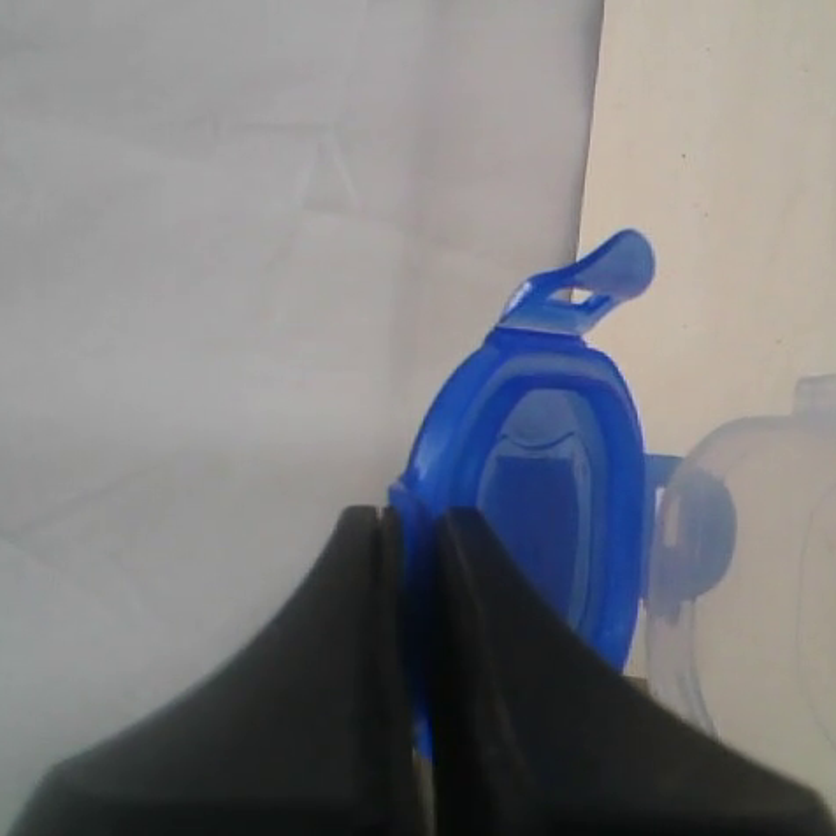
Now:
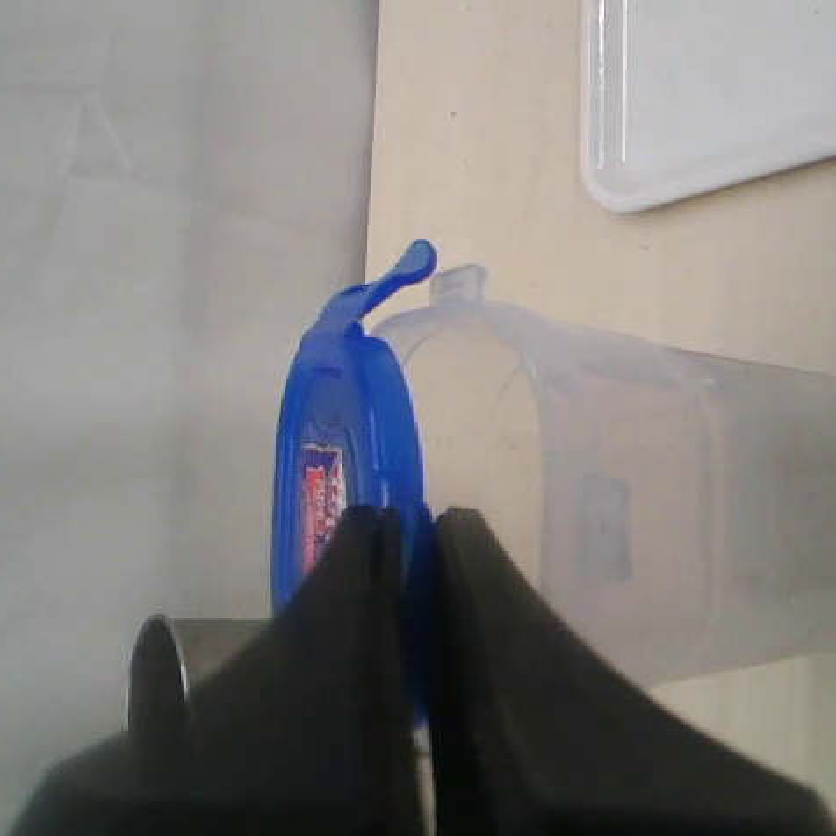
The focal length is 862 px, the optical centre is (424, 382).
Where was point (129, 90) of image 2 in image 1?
[360, 129]
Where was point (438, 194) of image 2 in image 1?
[661, 237]
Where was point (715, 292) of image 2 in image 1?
out of view
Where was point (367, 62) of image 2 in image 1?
[585, 98]
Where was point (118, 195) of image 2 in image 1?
[344, 230]
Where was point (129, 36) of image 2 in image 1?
[363, 76]
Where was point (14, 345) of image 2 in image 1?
[246, 371]
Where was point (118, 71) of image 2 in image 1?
[352, 110]
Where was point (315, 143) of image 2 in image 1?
[529, 179]
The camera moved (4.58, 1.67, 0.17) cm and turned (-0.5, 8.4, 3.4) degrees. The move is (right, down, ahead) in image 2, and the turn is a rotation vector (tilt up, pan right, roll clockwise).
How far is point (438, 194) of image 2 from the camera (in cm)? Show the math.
In image 1: (661, 237)
Lens distortion: small
With the camera's turn undone = (661, 237) rotated by (0.5, -8.4, -3.4) degrees = (521, 224)
Shift in x = 521 - 438 = 83 px
Pixels from centre = 521 - 424 = 97 px
Depth = (focal length * move right - pixels from centre * move ahead) / shift = (862 * 4.58 - 97 * 0.17) / 83 = (3947.96 - 16.49) / 83 = 3931.47 / 83 = 47.4 cm
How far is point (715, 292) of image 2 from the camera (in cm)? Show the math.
In image 1: out of view, so can't triangulate
Depth: about 31.2 cm
